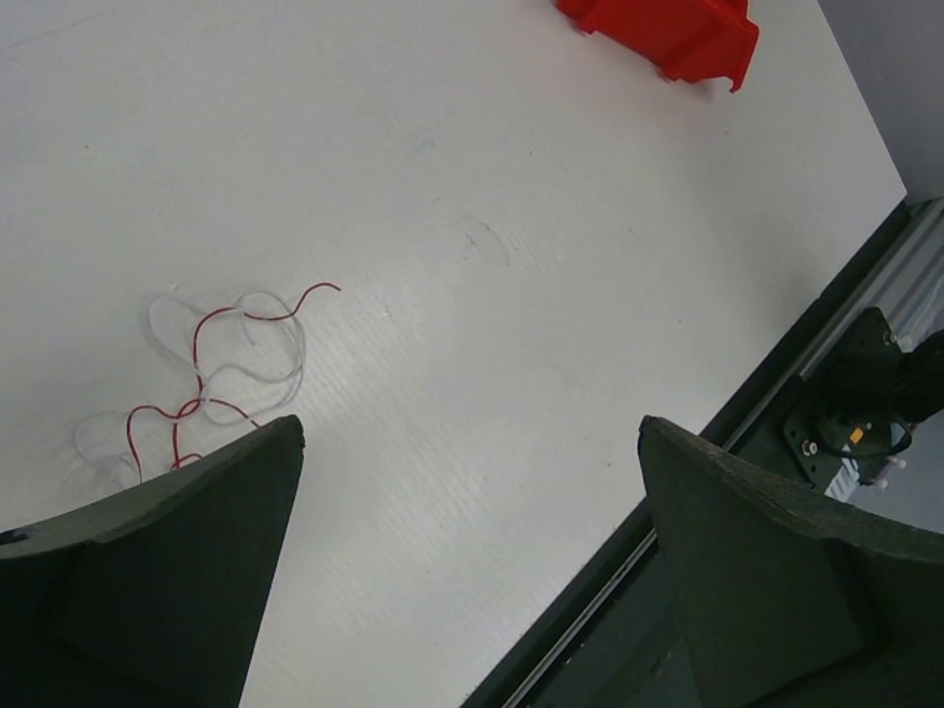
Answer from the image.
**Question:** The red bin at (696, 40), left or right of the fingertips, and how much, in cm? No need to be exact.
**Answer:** 17cm to the right

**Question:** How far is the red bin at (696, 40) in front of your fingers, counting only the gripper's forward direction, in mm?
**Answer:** Around 390mm

